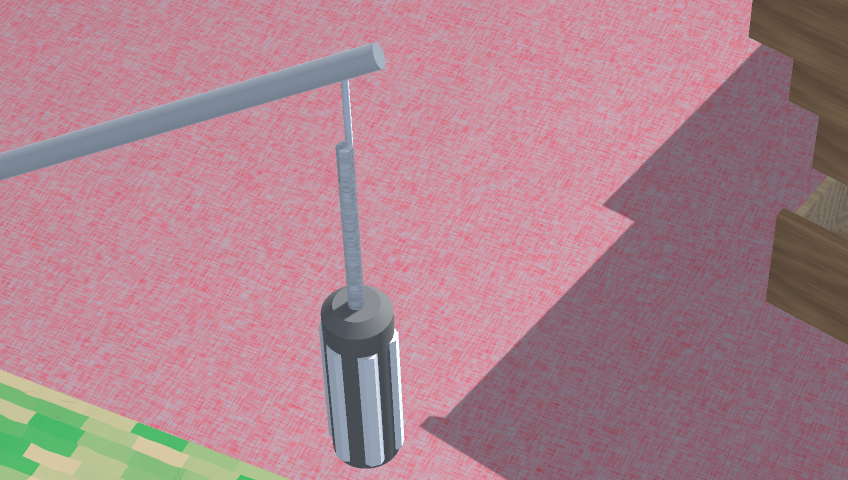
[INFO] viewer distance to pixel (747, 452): 7.0 feet
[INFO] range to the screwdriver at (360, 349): 1.8 feet
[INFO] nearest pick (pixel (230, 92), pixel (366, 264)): pixel (230, 92)
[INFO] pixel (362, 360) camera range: 1.8 feet
